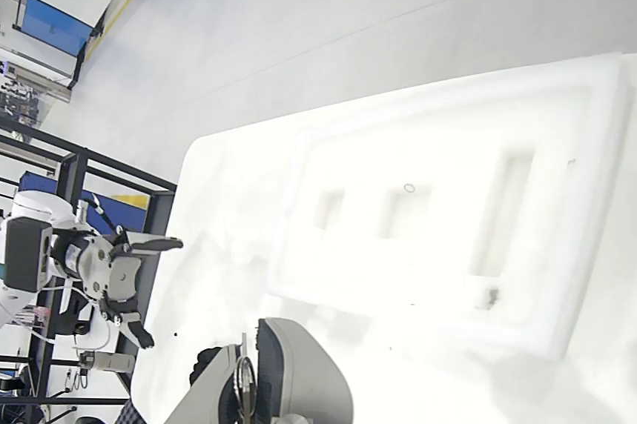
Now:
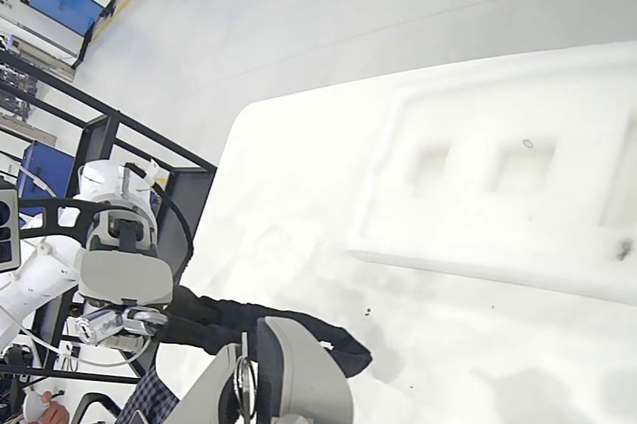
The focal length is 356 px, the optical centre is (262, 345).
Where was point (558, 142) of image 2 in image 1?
[435, 187]
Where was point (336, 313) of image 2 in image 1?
hidden
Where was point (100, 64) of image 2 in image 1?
[94, 83]
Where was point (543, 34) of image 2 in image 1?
[503, 29]
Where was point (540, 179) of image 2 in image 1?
[421, 225]
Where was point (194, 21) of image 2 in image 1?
[176, 36]
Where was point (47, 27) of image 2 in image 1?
[40, 51]
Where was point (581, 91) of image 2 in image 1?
[458, 130]
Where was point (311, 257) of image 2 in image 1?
[247, 293]
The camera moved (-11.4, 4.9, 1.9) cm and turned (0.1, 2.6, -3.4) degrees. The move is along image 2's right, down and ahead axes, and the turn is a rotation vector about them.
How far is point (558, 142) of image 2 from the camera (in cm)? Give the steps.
Match in image 1: (435, 187)
Lens distortion: too large to triangulate
Estimated depth ≈ 28.8 cm
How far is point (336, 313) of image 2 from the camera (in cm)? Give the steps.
Match in image 1: hidden, so can't triangulate
Estimated depth ≈ 47.4 cm
